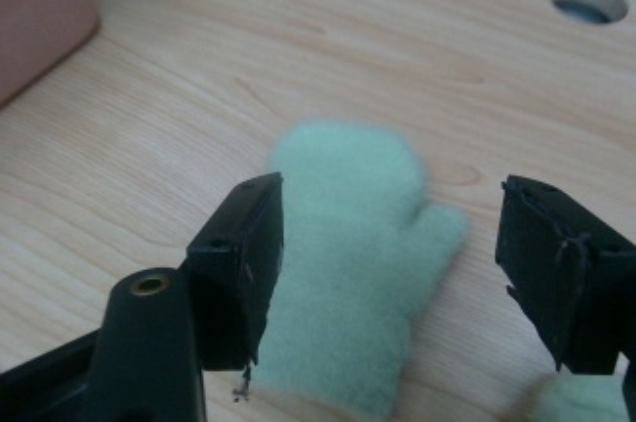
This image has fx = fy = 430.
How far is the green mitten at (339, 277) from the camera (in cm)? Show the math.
True size ~ 10.6 cm
Edges: (300, 392), (388, 133)
Apparent size = sqrt((388 - 300)**2 + (392 - 133)**2) = 274 px
Distance = focal length * true size / apparent size = 430 * 10.6 / 274 = 16.6 cm
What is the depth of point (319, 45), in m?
0.250
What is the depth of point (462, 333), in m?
0.164
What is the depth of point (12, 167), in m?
0.203
